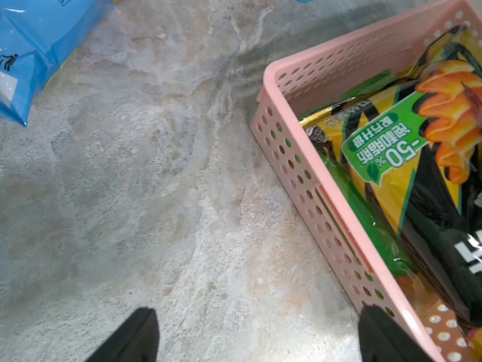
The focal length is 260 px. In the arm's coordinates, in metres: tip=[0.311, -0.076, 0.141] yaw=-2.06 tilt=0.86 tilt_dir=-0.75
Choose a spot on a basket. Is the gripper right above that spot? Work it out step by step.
Basket: pixel (308, 78)
Going straight down, the gripper lands at: (210, 294)
Error right in the image ≈ 0.079 m
Error up in the image ≈ 0.182 m
Image right, in the arm's axes = (cos(yaw), sin(yaw)) = (cos(-2.06), sin(-2.06)) = (-0.470, -0.883)
Image up, in the arm's axes = (-sin(yaw), cos(yaw)) = (0.883, -0.470)
Move = error right * image right + error up * image up = 0.079 * (-0.470, -0.883) + 0.182 * (0.883, -0.470) = (0.124, -0.155) m
New position = tip + move = (0.311, -0.076) + (0.124, -0.155) = (0.435, -0.231) m
Distance to move = sqrt(0.124^2 + (-0.155)^2) = 0.198 m
Lined up (within 0.02 m)? 0.198 >= 0.02, so no
